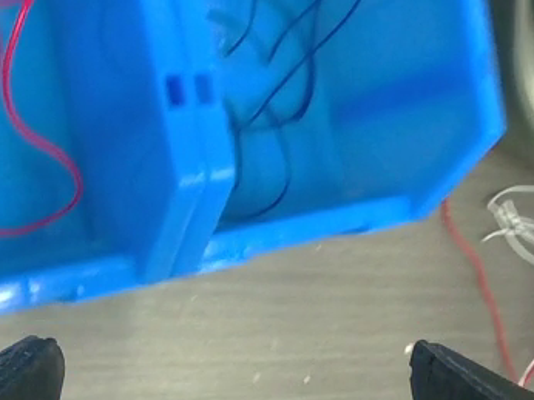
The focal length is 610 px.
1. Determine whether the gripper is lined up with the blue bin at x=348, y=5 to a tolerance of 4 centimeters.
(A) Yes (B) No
B
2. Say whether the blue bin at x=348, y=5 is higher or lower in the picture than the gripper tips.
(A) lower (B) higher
B
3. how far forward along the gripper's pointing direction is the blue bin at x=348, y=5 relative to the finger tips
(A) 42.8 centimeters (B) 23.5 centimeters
B
